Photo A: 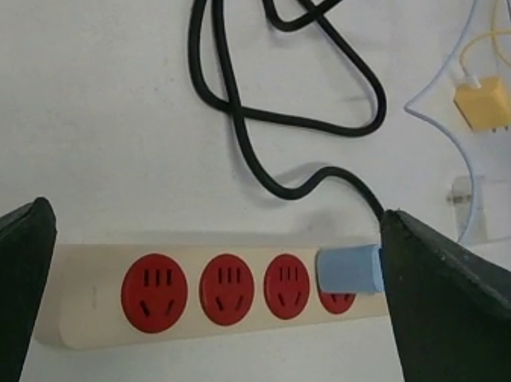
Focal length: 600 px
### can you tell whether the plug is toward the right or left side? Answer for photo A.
right

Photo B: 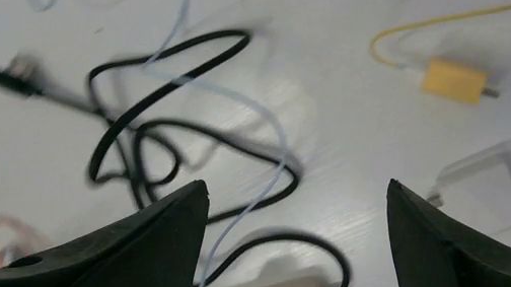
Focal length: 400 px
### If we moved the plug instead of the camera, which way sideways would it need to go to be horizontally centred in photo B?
left

